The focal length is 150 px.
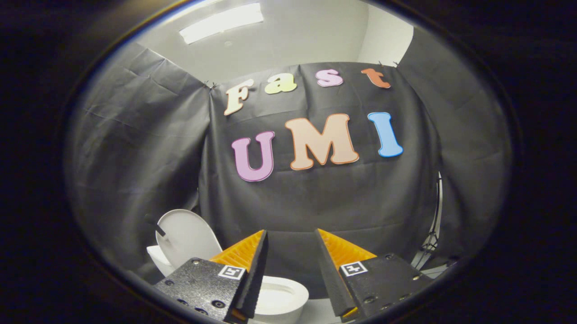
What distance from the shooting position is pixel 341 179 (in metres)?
0.645

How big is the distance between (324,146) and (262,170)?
336 millimetres

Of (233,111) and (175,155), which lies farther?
(233,111)

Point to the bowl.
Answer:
(281, 299)

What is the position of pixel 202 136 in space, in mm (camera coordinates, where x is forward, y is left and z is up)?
(881, 648, 238)

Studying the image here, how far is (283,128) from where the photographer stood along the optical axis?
2.447 ft

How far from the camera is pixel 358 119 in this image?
677mm

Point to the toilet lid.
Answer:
[187, 236]

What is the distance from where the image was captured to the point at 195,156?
32.69 inches

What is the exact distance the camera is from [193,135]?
0.815 m

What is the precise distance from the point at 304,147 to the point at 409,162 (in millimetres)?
577

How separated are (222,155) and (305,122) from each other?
1.757 feet

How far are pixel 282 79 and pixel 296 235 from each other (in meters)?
1.064

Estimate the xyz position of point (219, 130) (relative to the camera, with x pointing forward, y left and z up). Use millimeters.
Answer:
(868, 493, 272)

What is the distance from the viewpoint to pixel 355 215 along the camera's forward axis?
23.58 inches

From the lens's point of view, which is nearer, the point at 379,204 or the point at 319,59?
the point at 379,204

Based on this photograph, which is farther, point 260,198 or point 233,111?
point 233,111

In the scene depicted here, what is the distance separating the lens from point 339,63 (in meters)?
0.774

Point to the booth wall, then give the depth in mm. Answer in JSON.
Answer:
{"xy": [315, 202], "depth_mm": 646}

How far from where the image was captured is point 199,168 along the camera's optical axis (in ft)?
2.798
